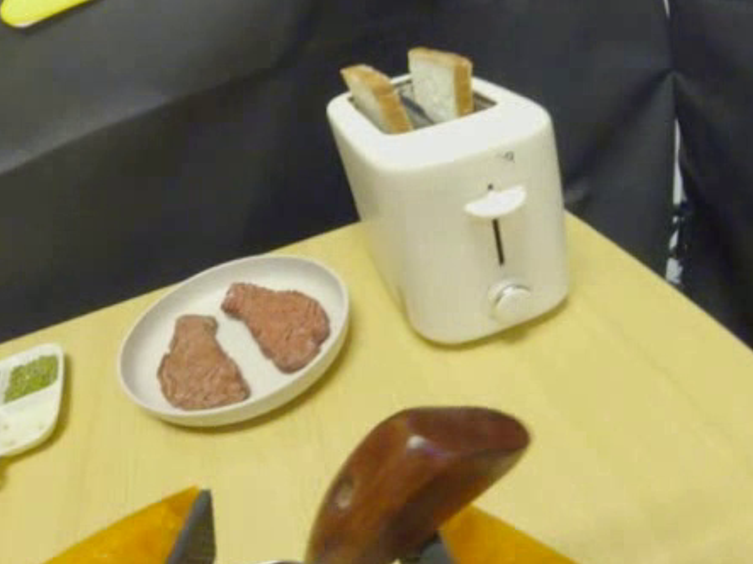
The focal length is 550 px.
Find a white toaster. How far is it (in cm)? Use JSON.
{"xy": [452, 180], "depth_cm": 30.4}
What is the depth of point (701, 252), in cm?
75.3
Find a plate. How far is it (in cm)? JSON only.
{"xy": [271, 269], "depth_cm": 51.7}
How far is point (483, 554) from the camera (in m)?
0.10
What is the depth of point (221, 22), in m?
0.56
